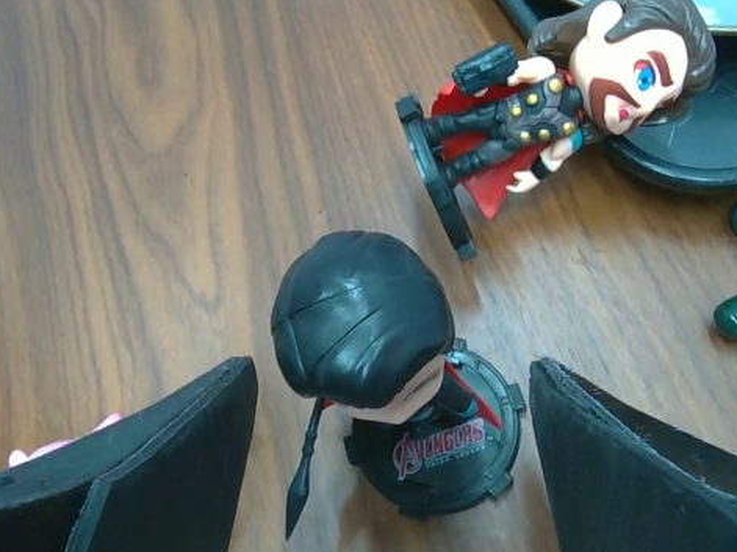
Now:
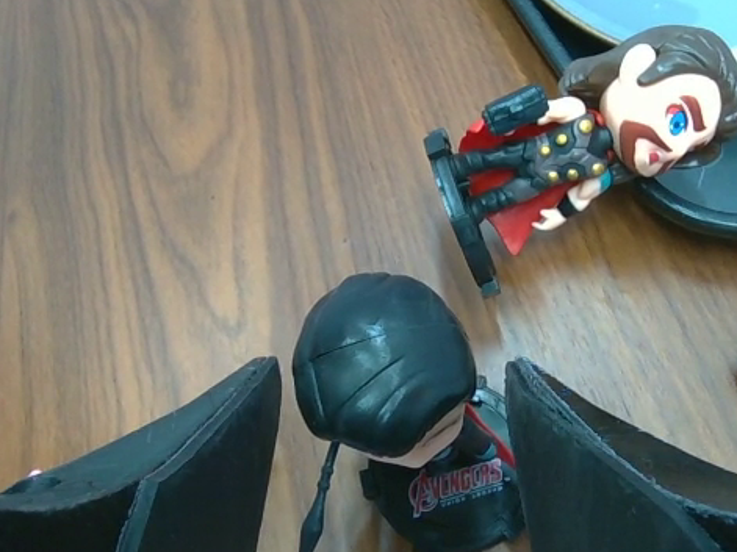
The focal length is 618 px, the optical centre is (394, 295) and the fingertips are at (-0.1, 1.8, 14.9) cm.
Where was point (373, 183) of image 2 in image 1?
[346, 154]
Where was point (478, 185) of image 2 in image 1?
[451, 149]
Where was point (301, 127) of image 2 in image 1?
[272, 101]
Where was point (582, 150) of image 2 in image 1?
[553, 110]
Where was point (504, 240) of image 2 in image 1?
[479, 204]
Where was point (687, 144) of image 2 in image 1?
[656, 100]
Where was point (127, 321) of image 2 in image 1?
[104, 301]
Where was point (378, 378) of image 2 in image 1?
[357, 329]
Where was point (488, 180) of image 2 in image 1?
[462, 144]
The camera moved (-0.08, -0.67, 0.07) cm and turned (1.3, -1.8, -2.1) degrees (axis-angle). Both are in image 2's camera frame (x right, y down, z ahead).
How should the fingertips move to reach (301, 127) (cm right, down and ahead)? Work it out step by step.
Same point in image 1: (272, 101)
Lens distortion: small
Without the rotation = (272, 101) rotated by (-1.3, 1.8, 2.1) degrees = (300, 113)
Shift in y = 113 - 127 = -14 px
Pixels from centre = 113 - 295 = -182 px
Depth = (focal length · move down - pixels from centre · move ahead) / shift = (618 · (-0.67) - (-182) · 0.07) / (-14) = (-414.06 - (-12.74)) / (-14) = -401.32 / (-14) = 28.7 cm
Right of the camera = (x - centre x) · depth / focal length = (301 - 394) · 28.7 / 618 = -4.3 cm
Down from the camera = (y - centre y) · depth / focal length = (127 - 295) · 28.7 / 618 = -7.8 cm
Offset = (right, down, depth) - fingertips = (-4.3, -7.8, 28.7) - (-0.1, 1.8, 14.9) = (-4.2, -9.6, 13.8) cm
Would closing now pinch that exact spot? no
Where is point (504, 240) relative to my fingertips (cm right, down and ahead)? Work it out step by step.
Same point in image 1: (479, 204)
Lens distortion: small
Without the rotation = (479, 204) rotated by (-1.3, 1.8, 2.1) degrees = (502, 221)
Shift in y = 221 - 240 = -19 px
Pixels from centre = 221 - 295 = -74 px
Depth = (focal length · move down - pixels from centre · move ahead) / shift = (618 · (-0.67) - (-74) · 0.07) / (-19) = (-414.06 - (-5.18)) / (-19) = -408.88 / (-19) = 21.5 cm
Right of the camera = (x - centre x) · depth / focal length = (504 - 394) · 21.5 / 618 = 3.8 cm
Down from the camera = (y - centre y) · depth / focal length = (240 - 295) · 21.5 / 618 = -1.9 cm
Offset = (right, down, depth) - fingertips = (3.8, -1.9, 21.5) - (-0.1, 1.8, 14.9) = (3.9, -3.7, 6.6) cm
Would closing now pinch that exact spot? no
